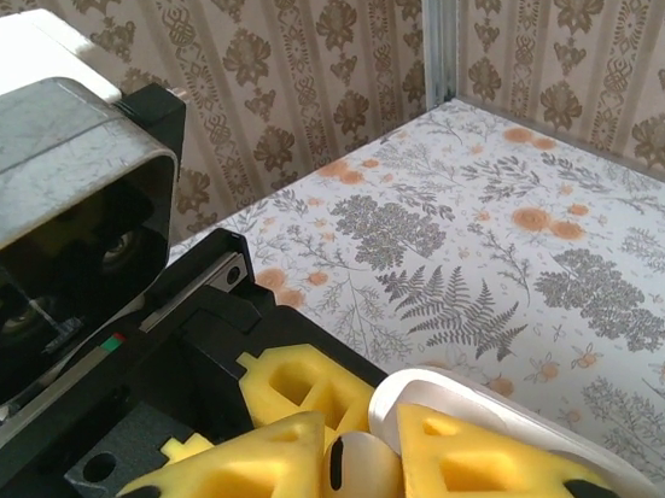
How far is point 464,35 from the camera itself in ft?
2.433

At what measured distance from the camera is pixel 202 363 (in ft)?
0.381

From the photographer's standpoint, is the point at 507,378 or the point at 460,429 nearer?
the point at 460,429

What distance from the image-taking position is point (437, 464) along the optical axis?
67mm

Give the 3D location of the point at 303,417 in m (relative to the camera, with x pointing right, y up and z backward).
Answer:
(-0.005, -0.031, -0.085)

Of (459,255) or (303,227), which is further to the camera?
(303,227)

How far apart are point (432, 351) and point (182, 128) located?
0.371m

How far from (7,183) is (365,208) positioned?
541mm

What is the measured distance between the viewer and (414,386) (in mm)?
95

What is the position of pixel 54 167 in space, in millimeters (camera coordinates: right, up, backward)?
(-38, 11, -66)

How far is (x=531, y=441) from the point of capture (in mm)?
87

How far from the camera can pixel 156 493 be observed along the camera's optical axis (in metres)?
0.063

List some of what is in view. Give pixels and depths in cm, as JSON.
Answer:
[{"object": "tabletop", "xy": [543, 240], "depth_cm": 50.1}, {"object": "earbud", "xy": [365, 481], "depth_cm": 7.4}]

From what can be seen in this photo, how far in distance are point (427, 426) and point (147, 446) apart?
59 millimetres

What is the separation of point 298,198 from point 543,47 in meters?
0.395

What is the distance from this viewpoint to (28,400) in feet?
0.345

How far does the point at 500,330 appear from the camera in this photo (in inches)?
16.90

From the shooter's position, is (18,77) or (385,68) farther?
(385,68)
